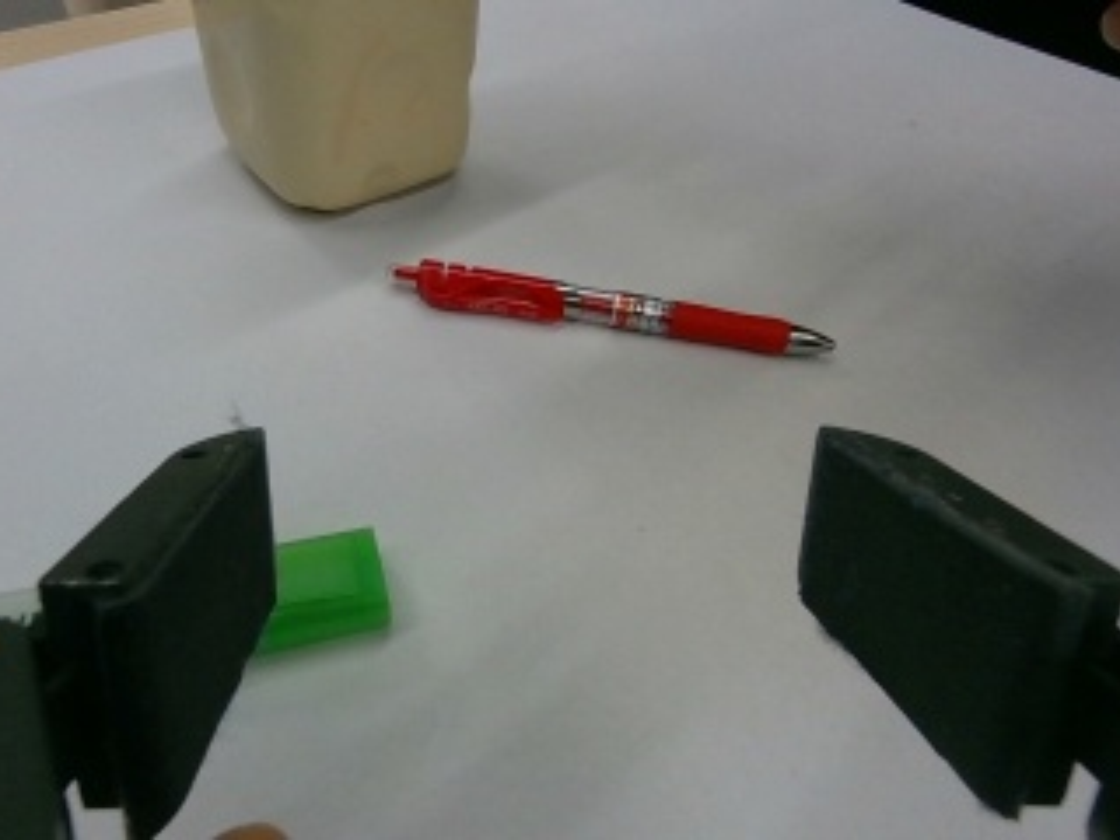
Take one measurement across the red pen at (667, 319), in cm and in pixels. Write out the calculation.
Physical size: about 14.8 cm
Endpoints: (395, 277), (835, 345)
Apparent size = sqrt((835 - 395)^2 + (345 - 277)^2) = 445 px
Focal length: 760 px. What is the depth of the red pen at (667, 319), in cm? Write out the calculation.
Depth = focal length * physical size / apparent size = 760 * 14.8 / 445 = 25.3 cm
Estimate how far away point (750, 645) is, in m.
0.184
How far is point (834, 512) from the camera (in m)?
0.092
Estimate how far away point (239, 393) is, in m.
0.227
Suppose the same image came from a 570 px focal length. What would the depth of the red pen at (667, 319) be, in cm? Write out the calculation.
Depth = focal length * physical size / apparent size = 570 * 14.8 / 445 = 19.0 cm
